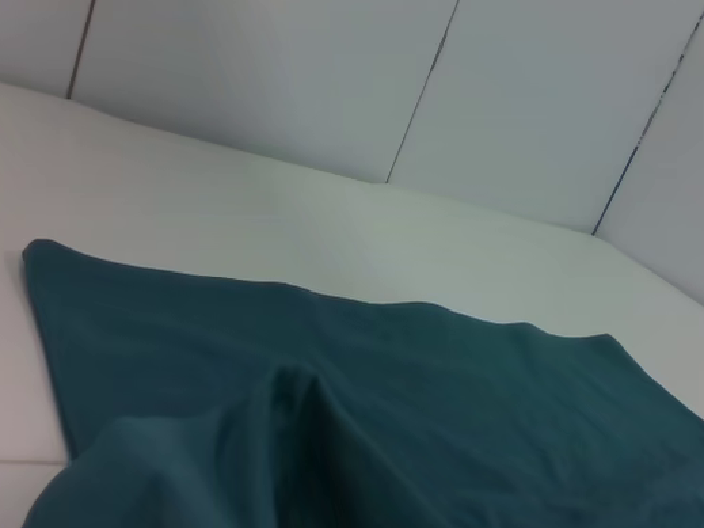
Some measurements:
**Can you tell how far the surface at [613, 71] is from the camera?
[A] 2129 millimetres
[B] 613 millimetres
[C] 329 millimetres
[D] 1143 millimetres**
D

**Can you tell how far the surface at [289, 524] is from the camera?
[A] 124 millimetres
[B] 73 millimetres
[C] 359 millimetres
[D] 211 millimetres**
C

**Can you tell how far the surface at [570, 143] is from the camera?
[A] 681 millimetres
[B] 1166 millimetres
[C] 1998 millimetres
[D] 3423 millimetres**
B

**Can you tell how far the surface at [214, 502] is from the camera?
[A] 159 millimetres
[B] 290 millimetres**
B

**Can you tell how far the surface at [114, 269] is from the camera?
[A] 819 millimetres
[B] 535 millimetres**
B

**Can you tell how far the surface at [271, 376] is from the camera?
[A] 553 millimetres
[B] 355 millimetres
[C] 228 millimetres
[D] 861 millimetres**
B

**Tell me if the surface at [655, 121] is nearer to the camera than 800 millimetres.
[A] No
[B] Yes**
A

